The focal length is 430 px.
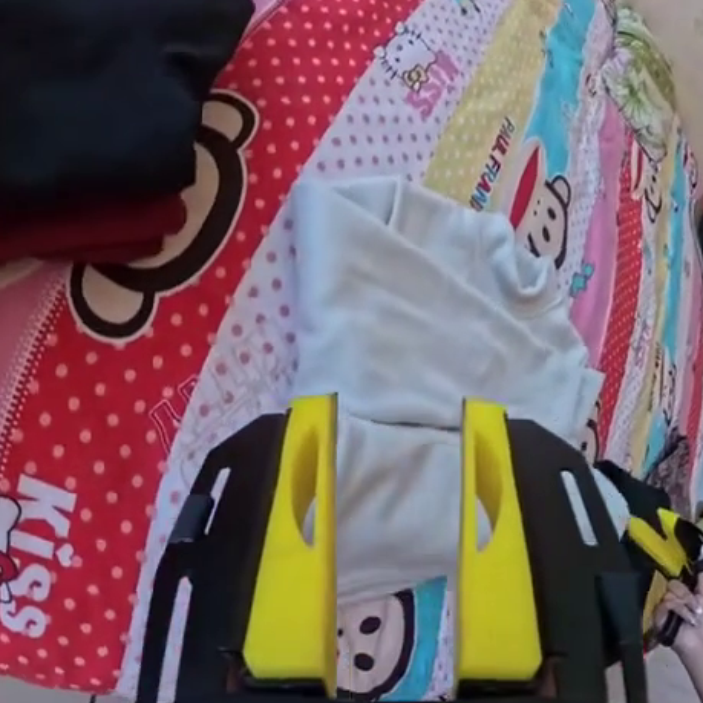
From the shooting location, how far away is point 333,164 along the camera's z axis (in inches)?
14.46

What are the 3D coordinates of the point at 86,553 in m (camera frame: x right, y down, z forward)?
(-0.182, 0.127, 0.240)

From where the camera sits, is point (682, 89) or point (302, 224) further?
point (682, 89)

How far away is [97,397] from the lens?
26.4 centimetres

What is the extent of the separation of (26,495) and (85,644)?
114 mm

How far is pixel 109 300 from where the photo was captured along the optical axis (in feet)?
0.900

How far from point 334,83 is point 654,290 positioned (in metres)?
0.858

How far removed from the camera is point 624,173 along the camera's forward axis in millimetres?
789

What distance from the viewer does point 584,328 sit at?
631mm

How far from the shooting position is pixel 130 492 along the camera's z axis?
26.7 centimetres

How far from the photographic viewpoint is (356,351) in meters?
0.357

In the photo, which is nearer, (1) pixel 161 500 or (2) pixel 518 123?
(1) pixel 161 500

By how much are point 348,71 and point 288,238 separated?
19.3cm

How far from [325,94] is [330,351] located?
0.238 metres

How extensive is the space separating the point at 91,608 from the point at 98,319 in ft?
0.646

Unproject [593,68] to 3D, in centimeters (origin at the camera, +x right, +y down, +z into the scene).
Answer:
(50.3, -64.8, 75.1)

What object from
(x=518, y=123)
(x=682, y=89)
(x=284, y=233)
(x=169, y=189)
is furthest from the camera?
(x=682, y=89)

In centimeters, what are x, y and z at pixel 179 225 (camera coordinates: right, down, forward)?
(-11.0, -8.1, 26.2)

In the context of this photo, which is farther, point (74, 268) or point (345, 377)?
point (345, 377)

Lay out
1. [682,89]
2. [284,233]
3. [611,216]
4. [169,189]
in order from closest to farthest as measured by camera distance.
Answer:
[169,189], [284,233], [611,216], [682,89]

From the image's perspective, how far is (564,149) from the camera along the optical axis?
0.620 metres

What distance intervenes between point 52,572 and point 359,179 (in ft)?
1.284

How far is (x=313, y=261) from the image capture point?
0.345 meters
